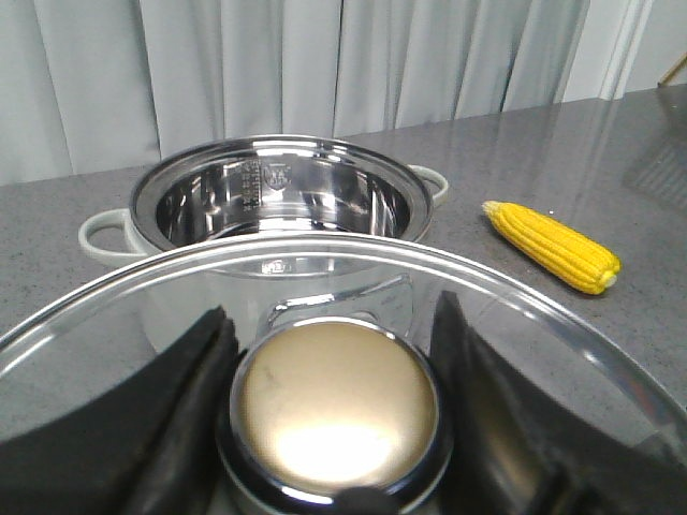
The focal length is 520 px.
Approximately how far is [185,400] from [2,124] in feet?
2.292

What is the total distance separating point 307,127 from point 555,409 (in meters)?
0.811

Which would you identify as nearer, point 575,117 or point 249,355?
point 249,355

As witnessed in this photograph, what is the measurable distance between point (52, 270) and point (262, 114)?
39.6 centimetres

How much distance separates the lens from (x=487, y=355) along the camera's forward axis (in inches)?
3.70

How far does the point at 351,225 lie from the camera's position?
520mm

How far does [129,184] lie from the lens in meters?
0.703

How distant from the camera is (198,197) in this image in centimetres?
48.4

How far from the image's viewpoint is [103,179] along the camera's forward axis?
71.1 centimetres

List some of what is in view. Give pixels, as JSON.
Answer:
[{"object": "glass lid", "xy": [515, 306]}]

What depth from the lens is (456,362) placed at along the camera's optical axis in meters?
0.102

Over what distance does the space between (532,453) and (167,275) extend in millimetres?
137

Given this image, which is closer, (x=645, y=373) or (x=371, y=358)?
(x=371, y=358)

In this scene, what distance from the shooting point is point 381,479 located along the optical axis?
83 millimetres

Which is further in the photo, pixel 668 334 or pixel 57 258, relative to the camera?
pixel 57 258

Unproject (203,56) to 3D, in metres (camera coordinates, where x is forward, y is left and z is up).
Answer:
(0.717, 0.191, 0.240)

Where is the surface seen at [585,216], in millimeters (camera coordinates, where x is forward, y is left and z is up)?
(702, -319, 23)

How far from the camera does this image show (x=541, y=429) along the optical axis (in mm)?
74
